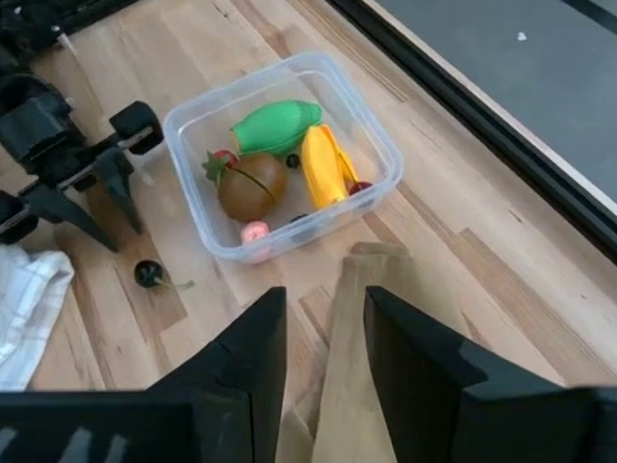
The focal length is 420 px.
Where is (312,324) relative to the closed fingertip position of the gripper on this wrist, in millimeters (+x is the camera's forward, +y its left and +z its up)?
(239, 2, -59)

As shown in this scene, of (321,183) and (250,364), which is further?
(321,183)

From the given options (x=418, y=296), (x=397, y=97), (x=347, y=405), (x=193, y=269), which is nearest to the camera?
(x=347, y=405)

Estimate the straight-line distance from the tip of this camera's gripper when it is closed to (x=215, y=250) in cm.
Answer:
22.2

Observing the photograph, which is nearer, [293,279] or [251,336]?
[251,336]

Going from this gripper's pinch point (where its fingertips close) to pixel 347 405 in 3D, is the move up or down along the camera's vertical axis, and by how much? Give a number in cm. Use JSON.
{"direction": "down", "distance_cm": 11.3}

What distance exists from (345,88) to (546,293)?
0.241 meters

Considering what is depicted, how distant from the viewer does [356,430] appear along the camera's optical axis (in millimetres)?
307

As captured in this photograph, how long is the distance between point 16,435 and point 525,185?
1.373 feet

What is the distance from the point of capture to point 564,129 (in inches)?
55.38

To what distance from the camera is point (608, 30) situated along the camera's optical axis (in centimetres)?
157.5

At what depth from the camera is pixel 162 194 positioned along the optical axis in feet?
1.376

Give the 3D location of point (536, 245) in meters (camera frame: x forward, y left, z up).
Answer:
(0.361, -0.193, -0.011)

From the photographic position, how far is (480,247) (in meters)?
0.363

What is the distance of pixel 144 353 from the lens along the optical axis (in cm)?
35.1

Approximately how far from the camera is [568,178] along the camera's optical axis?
1.192 ft

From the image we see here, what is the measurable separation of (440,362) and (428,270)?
0.971 feet

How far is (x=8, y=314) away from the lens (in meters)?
0.350

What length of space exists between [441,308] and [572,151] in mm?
1309

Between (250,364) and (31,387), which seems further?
(31,387)

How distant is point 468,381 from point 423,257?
0.311 meters

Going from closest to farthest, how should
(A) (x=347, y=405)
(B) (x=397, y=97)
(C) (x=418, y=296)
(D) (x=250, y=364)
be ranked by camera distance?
(D) (x=250, y=364)
(A) (x=347, y=405)
(C) (x=418, y=296)
(B) (x=397, y=97)

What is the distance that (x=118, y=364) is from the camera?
0.349 meters

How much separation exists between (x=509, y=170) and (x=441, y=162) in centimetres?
6.1

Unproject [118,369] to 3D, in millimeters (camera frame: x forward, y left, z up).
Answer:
(347, 161, -118)

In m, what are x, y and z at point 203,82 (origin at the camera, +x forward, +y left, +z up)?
(0.483, 0.123, 0.174)

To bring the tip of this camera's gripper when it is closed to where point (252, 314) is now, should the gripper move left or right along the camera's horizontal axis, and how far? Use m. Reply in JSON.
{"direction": "left", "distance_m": 0.018}
